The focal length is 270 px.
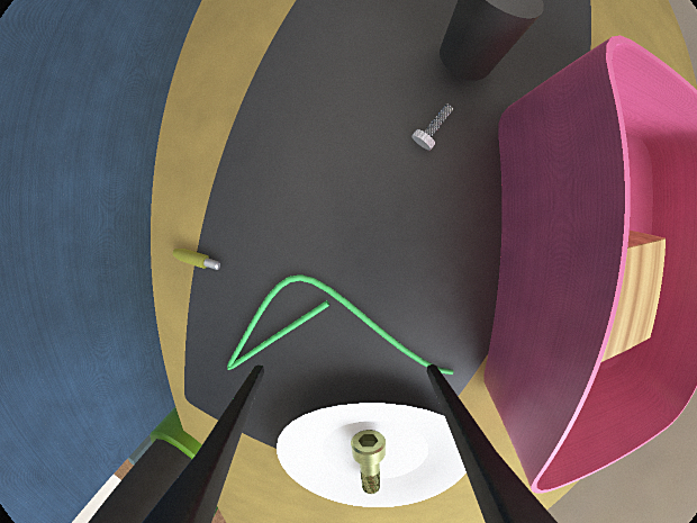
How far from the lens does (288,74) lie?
0.13 metres

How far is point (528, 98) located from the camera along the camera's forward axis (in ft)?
0.28

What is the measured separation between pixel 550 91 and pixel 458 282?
0.359ft

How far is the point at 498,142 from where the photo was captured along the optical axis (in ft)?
0.40

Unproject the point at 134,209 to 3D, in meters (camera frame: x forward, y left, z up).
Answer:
(0.419, 0.444, 0.106)

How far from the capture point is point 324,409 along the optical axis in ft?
0.49

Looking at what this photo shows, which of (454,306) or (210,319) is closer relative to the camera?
(454,306)

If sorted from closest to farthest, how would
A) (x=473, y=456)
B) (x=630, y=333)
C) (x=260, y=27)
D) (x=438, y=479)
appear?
1. (x=473, y=456)
2. (x=630, y=333)
3. (x=260, y=27)
4. (x=438, y=479)

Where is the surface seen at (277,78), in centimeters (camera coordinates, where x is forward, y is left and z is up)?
(12.8, 4.3, 10.8)

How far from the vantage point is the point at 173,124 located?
0.14 meters

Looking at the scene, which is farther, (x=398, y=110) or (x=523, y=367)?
(x=398, y=110)

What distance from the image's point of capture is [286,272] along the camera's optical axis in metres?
0.15

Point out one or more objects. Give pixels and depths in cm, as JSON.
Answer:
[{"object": "bolt", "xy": [426, 136], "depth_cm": 11.6}, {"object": "bin", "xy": [586, 260], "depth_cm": 6.2}, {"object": "plate", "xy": [405, 465], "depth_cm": 17.7}, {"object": "plug", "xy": [196, 259], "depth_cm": 15.0}, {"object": "cylinder", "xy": [487, 29], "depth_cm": 6.7}]

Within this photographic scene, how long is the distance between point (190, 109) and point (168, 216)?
3.00 inches

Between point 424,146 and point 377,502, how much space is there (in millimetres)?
292

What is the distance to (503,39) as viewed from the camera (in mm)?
70

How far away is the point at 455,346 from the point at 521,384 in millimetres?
53

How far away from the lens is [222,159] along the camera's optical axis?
5.62 inches
